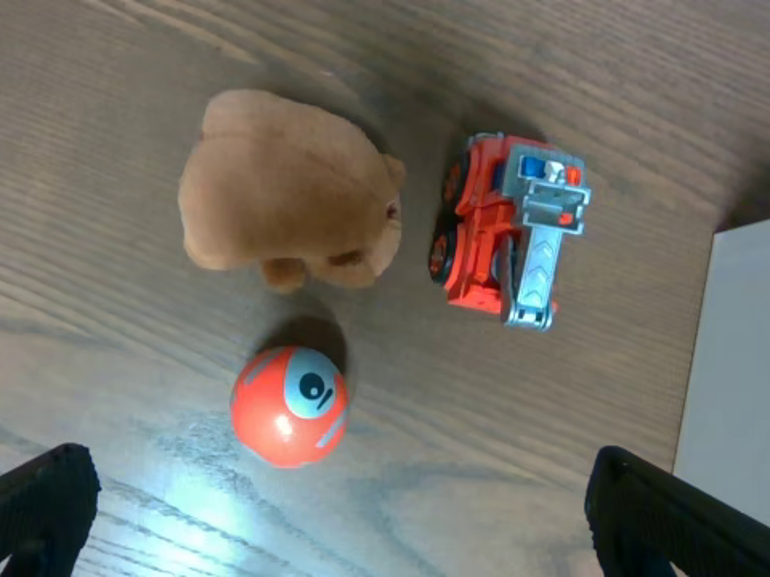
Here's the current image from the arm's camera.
<question>how far forward along the gripper's pointing direction is the orange ball relative to the finger tips
(Unit: metres) Round it.</question>
<answer>0.12</answer>
<question>how far forward along the gripper's pointing direction is the brown plush toy relative to the finger tips
(Unit: metres) Round it.</question>
<answer>0.14</answer>
<question>how far forward along the gripper's pointing direction is the red toy truck relative to the finger tips
(Unit: metres) Round it.</question>
<answer>0.16</answer>
<question>sideways + vertical offset from gripper axis to the brown plush toy
(Unit: metres) Round it. Positive means right and up.</question>
<answer>-0.02, 0.01</answer>
